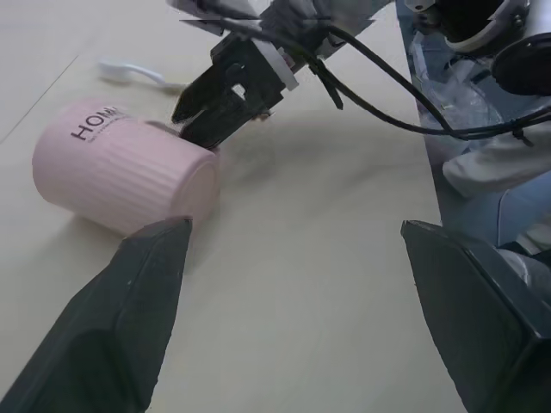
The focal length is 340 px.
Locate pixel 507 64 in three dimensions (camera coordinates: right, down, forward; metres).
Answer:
(0.185, -0.114, 0.267)

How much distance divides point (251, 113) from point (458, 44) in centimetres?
18.2

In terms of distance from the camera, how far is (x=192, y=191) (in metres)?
0.221

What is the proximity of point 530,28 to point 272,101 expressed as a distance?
0.205m

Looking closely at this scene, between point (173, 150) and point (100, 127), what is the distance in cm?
5.1

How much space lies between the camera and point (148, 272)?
6.9cm

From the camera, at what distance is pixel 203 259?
9.85 inches

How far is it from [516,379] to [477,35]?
0.960 feet

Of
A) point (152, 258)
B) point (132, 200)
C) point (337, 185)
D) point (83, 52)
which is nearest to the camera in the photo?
point (152, 258)

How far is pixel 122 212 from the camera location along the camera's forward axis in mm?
212

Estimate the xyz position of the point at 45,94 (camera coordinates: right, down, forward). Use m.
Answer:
(-0.250, -0.124, 0.364)

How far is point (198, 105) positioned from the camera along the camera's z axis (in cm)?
26.4

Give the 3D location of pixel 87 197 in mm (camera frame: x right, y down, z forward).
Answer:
(-121, -7, 216)

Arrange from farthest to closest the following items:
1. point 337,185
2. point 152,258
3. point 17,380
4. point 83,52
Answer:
point 83,52
point 337,185
point 152,258
point 17,380

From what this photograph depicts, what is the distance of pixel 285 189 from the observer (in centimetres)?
29.4

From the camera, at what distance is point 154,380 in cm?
7.2

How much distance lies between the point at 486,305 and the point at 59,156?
0.783ft

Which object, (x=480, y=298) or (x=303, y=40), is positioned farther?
(x=303, y=40)

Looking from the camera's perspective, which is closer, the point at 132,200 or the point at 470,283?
the point at 470,283

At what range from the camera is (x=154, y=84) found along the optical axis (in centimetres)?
37.5

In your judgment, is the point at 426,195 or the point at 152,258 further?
the point at 426,195

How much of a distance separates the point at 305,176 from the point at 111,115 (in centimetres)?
16.1

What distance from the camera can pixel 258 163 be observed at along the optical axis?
309mm
